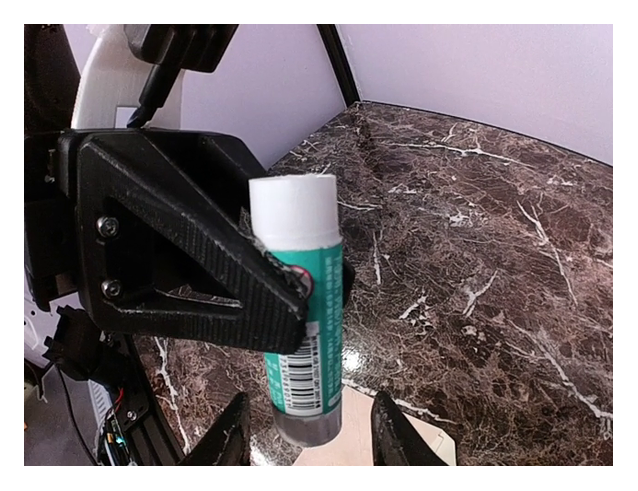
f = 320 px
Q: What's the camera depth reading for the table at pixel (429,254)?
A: Around 37.4 centimeters.
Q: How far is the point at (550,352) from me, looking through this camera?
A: Around 24.2 centimeters.
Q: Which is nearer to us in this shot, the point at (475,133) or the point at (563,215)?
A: The point at (563,215).
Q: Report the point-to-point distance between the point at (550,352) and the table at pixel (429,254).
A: Around 18.9 centimeters.
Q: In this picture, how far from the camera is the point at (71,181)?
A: Around 7.5 centimeters.
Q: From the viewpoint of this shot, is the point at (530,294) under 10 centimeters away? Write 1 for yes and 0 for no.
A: 0
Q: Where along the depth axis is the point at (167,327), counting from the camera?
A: Around 8.4 centimeters.
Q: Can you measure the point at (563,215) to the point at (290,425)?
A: Around 43.2 centimeters.
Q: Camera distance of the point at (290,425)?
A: Around 8.6 centimeters.
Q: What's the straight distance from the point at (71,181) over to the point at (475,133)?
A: Around 58.7 centimeters.
